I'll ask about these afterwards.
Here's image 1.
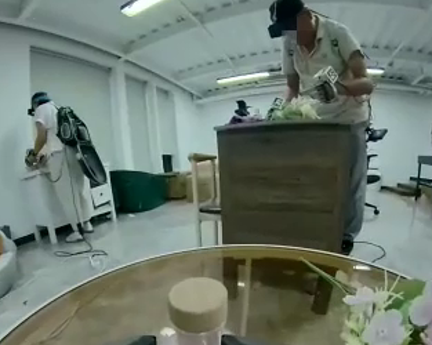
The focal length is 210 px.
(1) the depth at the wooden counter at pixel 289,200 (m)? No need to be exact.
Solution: Roughly 0.7 meters
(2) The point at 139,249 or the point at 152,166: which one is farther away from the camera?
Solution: The point at 152,166
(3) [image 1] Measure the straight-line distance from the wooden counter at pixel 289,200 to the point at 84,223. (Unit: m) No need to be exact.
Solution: Roughly 2.1 meters
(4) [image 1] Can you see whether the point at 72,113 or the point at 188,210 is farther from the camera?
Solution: The point at 188,210
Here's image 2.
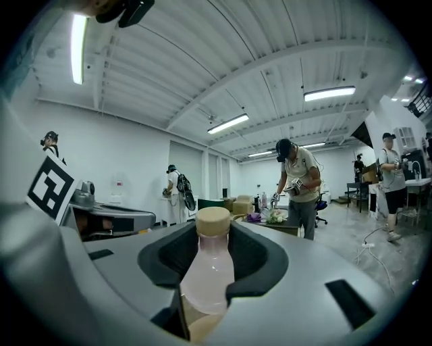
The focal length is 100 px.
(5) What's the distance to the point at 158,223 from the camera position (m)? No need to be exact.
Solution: Roughly 2.3 meters
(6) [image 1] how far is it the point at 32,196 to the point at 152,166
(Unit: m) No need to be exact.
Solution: Roughly 2.6 meters
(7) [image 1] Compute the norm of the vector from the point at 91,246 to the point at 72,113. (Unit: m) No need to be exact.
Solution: Roughly 1.3 meters
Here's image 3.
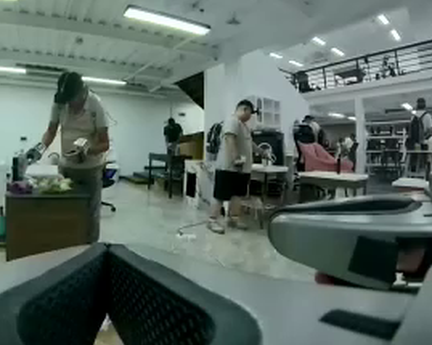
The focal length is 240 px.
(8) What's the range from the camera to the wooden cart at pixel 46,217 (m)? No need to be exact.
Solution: Roughly 1.1 meters
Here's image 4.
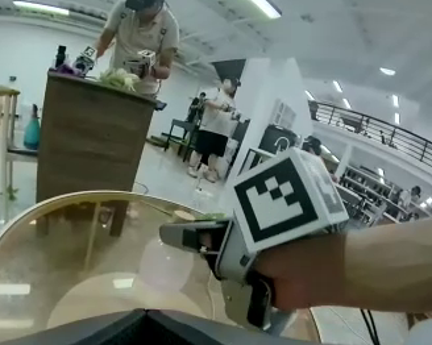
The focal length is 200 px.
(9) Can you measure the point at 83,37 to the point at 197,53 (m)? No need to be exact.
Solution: Roughly 2.7 meters
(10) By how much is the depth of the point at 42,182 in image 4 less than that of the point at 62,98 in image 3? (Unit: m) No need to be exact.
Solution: 0.8 meters
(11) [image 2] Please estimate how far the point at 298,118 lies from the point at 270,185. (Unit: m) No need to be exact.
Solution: Roughly 3.2 meters
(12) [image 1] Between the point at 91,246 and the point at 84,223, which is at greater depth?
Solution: The point at 84,223
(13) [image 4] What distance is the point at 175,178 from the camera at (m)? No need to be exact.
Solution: Roughly 2.7 meters
